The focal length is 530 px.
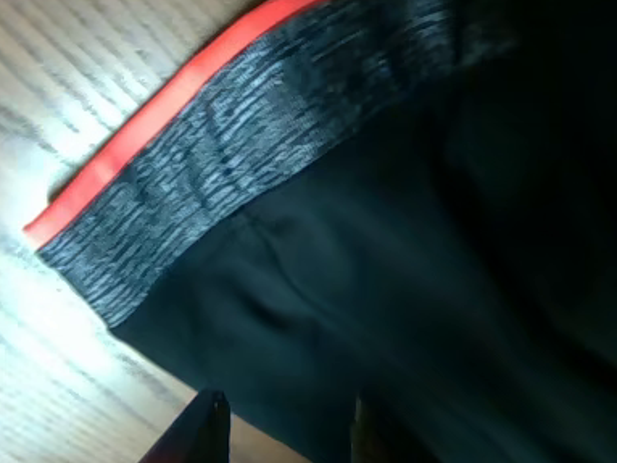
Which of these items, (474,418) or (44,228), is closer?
(44,228)

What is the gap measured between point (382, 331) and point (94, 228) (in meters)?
0.119

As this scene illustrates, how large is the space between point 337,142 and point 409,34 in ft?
0.132

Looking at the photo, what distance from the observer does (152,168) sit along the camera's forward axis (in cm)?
16.9

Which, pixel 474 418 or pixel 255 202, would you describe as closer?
pixel 255 202

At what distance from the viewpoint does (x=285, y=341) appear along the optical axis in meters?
0.215

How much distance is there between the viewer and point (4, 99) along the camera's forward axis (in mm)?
162

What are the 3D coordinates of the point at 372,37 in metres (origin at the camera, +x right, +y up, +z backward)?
(0.019, 0.059, -0.159)

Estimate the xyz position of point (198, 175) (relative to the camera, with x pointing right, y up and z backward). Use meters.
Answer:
(-0.037, 0.019, -0.173)

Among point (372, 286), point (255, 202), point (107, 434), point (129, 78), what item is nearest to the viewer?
point (129, 78)

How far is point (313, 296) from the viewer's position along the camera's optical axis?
8.10 inches

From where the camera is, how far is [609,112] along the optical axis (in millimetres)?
182

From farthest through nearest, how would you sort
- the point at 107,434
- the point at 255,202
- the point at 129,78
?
the point at 107,434 → the point at 255,202 → the point at 129,78

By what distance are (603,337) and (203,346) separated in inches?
6.64

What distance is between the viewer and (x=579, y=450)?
10.22 inches

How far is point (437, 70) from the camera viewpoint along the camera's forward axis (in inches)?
6.72

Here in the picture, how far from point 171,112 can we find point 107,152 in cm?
2.6

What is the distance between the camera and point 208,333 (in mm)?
211

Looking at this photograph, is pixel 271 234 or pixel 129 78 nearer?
pixel 129 78

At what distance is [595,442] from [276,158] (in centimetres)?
21.1

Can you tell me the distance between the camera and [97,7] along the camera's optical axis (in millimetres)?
152

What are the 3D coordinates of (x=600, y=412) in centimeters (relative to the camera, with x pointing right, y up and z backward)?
(13.4, -8.3, -24.8)

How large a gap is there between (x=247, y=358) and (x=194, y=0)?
137 mm
